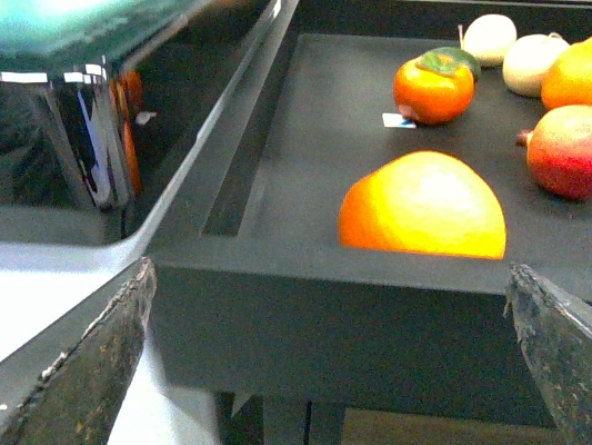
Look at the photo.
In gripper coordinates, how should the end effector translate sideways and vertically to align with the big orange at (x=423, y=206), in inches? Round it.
Shift 2 inches right and 2 inches down.

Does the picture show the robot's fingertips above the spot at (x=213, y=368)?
Yes.

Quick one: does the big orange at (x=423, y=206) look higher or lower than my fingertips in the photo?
The big orange at (x=423, y=206) is higher in the photo.

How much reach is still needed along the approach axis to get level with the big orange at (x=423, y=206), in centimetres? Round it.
10 centimetres from the fingertips.

